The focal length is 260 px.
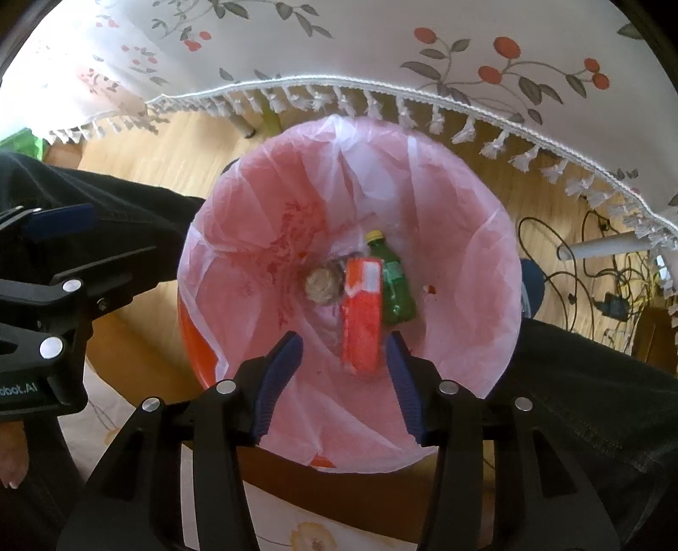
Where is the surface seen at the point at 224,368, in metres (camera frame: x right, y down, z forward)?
(-0.107, 0.087, 0.221)

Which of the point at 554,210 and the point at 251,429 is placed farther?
the point at 554,210

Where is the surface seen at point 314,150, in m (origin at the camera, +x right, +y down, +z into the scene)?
(-0.019, -0.107, 0.201)

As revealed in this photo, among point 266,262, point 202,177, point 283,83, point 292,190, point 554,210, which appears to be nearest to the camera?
point 283,83

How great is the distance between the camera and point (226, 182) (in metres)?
0.204

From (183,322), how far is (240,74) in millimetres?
222

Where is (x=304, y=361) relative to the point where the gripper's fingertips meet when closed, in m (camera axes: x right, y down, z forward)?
(-0.044, 0.076, 0.203)

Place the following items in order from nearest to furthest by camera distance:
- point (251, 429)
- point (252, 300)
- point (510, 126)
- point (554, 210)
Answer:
point (251, 429), point (510, 126), point (252, 300), point (554, 210)

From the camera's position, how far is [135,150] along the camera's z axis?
1.926 ft

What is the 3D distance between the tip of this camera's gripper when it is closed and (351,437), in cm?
12.9

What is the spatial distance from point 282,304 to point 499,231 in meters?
0.302

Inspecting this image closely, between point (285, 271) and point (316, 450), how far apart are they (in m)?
0.255

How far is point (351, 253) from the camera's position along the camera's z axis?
420mm

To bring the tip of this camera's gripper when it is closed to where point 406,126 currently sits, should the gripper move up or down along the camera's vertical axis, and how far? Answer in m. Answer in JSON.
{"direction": "up", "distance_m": 0.143}

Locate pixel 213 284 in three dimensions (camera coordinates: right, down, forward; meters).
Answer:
(-0.120, 0.007, 0.233)

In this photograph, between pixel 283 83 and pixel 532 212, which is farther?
pixel 532 212

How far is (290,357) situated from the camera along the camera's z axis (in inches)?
4.06

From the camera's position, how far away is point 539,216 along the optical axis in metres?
0.393

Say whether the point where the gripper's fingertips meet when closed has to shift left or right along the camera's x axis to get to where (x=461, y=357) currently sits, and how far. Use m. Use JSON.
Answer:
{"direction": "right", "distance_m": 0.102}

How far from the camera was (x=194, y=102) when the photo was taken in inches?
7.72

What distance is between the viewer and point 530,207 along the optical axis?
39.6 centimetres

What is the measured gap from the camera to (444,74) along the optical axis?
91 mm

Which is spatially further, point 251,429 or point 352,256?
point 352,256

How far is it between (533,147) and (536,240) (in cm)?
40.1

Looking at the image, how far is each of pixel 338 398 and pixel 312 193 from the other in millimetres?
223

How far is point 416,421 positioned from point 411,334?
30.4 cm

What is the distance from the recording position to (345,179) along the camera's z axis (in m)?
0.239
